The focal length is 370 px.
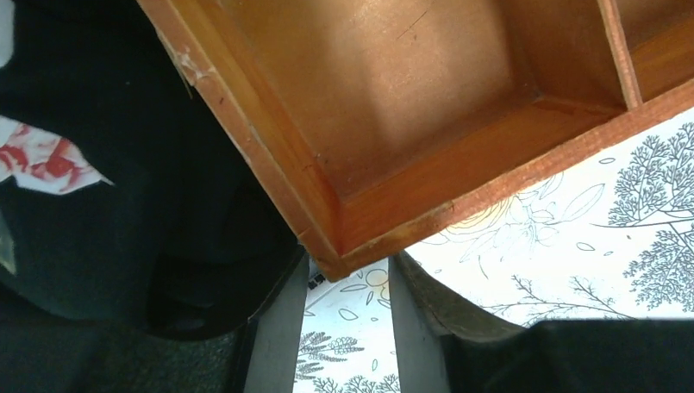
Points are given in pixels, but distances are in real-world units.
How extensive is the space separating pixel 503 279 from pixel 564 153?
83 millimetres

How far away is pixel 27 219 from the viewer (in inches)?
3.81

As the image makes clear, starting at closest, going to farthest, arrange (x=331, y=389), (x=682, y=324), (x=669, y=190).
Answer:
(x=682, y=324) < (x=669, y=190) < (x=331, y=389)

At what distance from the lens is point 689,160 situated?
0.14 meters

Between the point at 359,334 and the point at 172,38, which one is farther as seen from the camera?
the point at 359,334

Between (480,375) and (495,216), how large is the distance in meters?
0.11

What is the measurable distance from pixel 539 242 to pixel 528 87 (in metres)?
0.07

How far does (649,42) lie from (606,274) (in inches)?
3.69

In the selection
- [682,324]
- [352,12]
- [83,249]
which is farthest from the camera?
[352,12]

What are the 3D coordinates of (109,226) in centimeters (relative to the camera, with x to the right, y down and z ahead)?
(-6.0, 0.8, 9.4)

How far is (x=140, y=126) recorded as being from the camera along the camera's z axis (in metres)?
0.09

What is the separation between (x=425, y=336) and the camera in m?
0.07

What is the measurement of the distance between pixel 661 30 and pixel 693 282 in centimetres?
11.1

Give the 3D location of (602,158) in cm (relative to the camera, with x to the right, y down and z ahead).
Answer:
(9.9, -1.5, 14.0)

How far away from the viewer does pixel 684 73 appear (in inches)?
3.49

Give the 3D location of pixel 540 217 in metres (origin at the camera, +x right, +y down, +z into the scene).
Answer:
(0.079, 0.009, 0.149)

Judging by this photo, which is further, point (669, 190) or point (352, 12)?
point (669, 190)

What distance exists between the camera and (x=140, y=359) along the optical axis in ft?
0.13

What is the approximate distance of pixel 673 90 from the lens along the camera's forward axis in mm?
86

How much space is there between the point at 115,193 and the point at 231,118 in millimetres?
34

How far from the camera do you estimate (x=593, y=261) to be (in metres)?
0.15

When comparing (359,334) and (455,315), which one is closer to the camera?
(455,315)

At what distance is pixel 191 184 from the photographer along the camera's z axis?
0.10m
